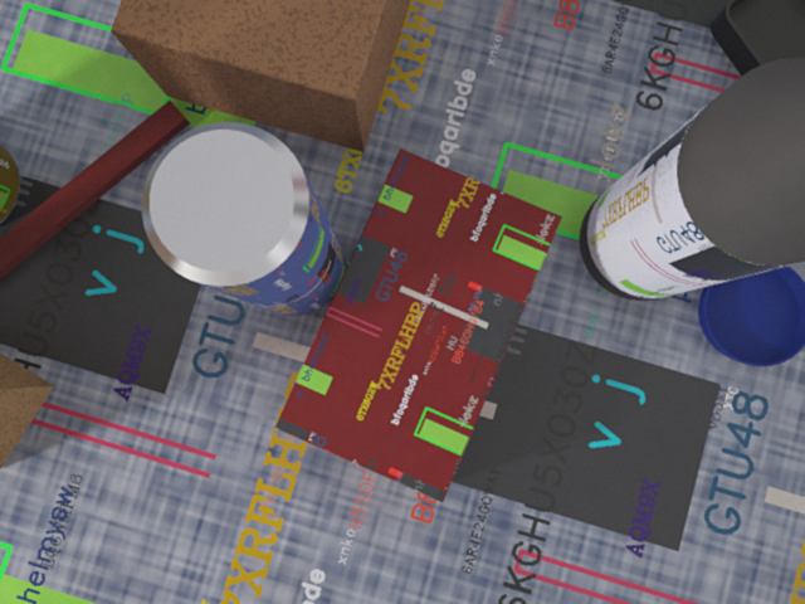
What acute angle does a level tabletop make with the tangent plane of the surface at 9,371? Roughly 90 deg
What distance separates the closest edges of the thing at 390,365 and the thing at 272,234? Roughly 0.4 cm
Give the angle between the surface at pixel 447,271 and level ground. Roughly 0 deg
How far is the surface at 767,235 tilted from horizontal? Roughly 65 deg
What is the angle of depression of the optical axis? Roughly 84 deg
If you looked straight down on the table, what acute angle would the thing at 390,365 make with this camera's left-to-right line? Roughly 66 deg
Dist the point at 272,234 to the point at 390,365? Roughly 10.9 cm
